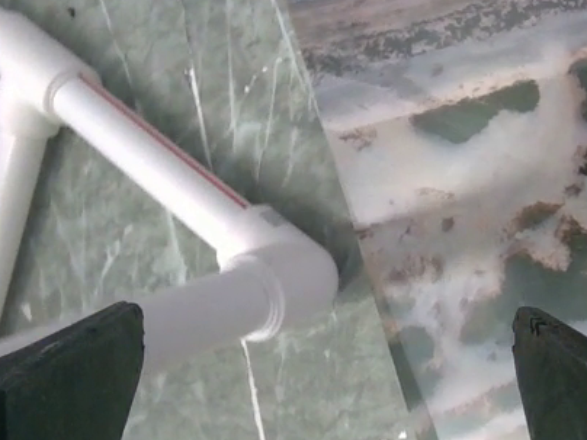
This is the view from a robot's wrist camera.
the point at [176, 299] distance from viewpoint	21.4 centimetres.
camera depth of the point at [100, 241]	36.5 centimetres.
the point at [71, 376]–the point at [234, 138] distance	19.4 centimetres.
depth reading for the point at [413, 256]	24.5 centimetres.
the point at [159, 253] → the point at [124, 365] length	20.2 centimetres.
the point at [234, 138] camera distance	29.6 centimetres.
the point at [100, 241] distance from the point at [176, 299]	16.6 centimetres.
